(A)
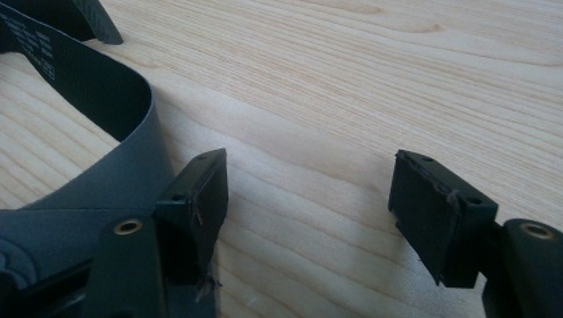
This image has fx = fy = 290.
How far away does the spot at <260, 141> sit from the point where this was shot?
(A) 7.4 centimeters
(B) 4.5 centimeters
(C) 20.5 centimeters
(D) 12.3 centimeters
(D)
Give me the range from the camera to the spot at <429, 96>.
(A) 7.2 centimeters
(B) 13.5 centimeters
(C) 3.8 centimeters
(B)
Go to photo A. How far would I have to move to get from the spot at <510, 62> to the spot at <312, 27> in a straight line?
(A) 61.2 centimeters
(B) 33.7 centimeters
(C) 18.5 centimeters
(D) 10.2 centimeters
(D)
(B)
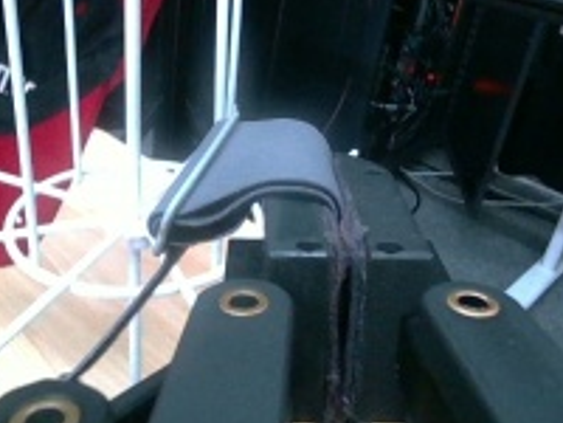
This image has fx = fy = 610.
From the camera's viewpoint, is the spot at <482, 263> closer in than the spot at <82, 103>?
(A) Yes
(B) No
(B)
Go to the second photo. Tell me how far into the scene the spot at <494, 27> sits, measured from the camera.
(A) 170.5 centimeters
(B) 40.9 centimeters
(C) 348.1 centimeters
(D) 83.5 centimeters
(A)
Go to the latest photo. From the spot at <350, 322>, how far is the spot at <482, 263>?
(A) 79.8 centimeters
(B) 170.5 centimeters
(B)
